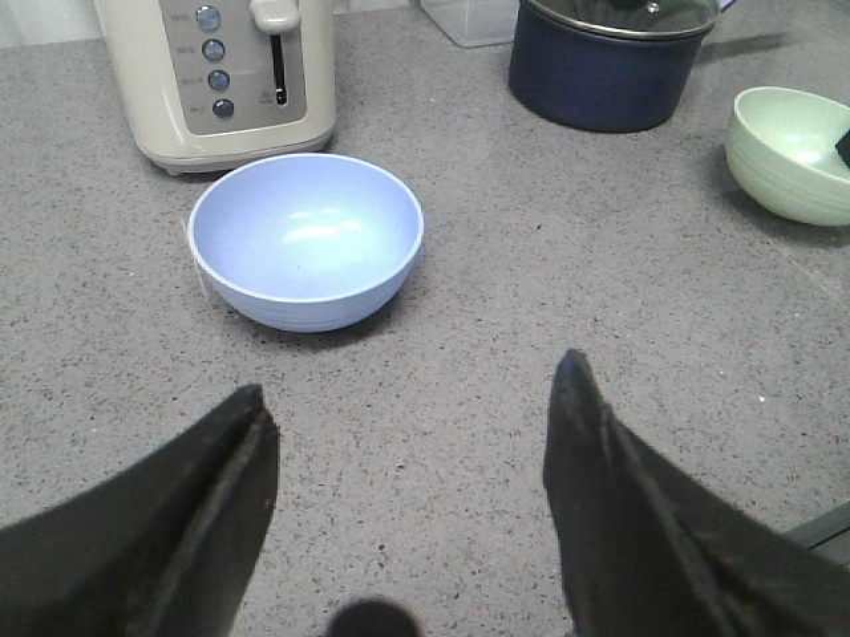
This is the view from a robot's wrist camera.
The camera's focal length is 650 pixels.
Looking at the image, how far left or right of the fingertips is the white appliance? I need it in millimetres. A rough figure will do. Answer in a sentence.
The TCP must translate sideways to align with the white appliance, by 125 millimeters left.

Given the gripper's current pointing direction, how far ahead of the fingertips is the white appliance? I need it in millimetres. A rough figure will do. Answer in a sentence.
The along-axis distance from the fingertips to the white appliance works out to 357 millimeters.

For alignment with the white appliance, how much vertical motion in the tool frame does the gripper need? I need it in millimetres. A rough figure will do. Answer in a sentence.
Viewed through the wrist-mounted camera, the white appliance is displaced vertically from the gripper's boresight by 50 millimeters up.

